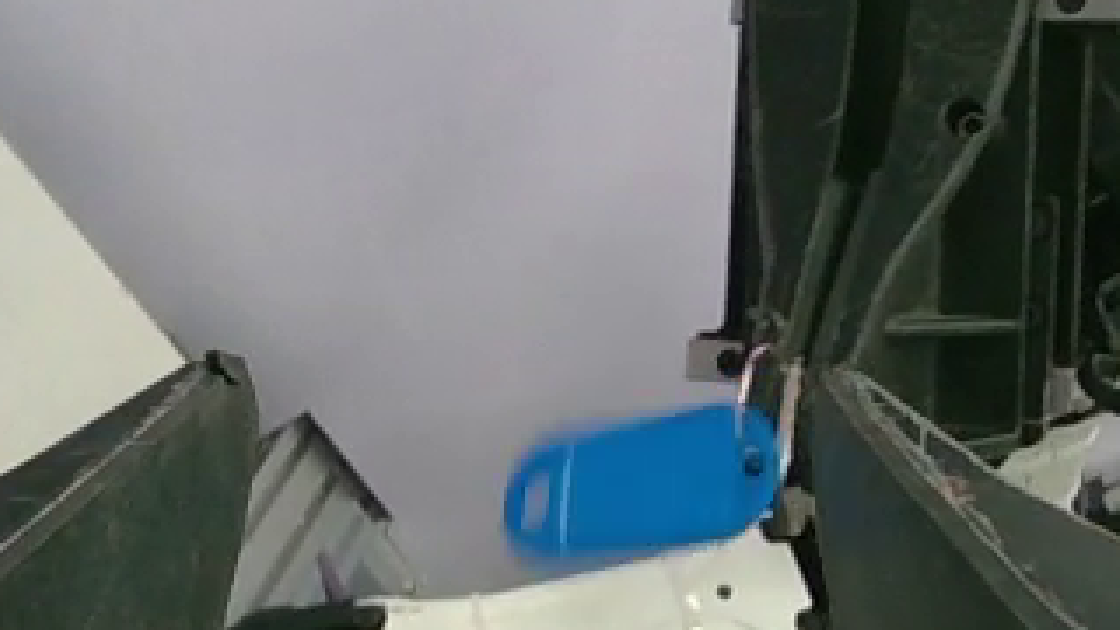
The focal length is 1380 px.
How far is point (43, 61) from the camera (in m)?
0.827
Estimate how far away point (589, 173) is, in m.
0.796
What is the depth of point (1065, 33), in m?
0.278
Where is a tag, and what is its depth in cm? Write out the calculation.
Pixel: (666, 481)
Edges: (631, 422), (652, 546)
Size in the image = sqrt((652 - 631)^2 + (546 - 422)^2) = 126 px
Actual size: about 2.0 cm
Distance from the camera = focal length * actual size / size in the image = 1380 * 2.0 / 126 = 21.9 cm
